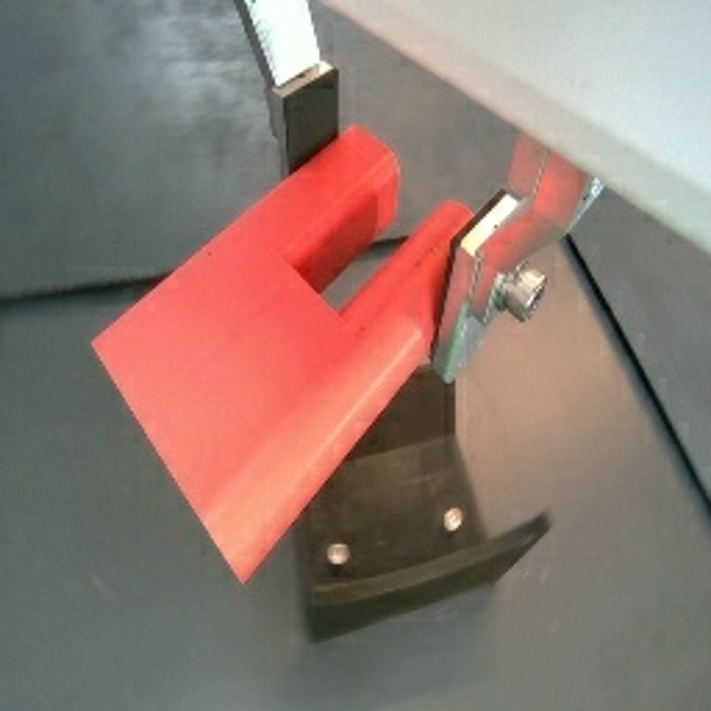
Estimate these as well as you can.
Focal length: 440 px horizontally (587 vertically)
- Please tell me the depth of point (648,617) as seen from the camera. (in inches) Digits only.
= 10.6
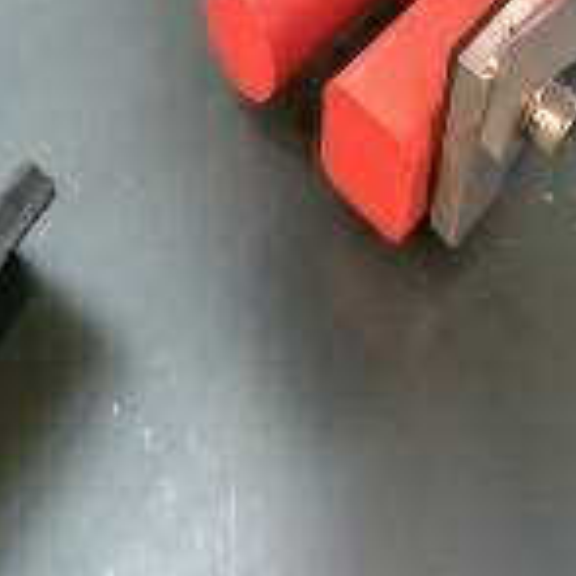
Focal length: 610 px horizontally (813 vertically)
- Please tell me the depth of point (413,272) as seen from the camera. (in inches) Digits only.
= 5.5
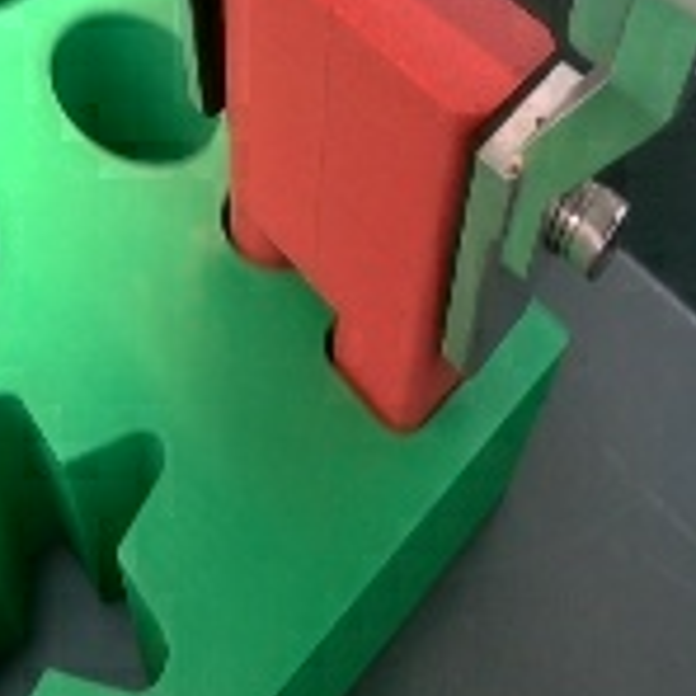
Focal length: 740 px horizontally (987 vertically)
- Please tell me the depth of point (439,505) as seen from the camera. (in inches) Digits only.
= 5.9
